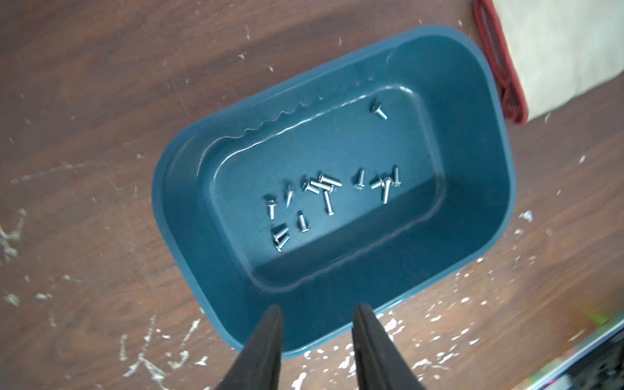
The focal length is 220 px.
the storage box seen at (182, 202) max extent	242 mm
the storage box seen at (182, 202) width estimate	161 mm
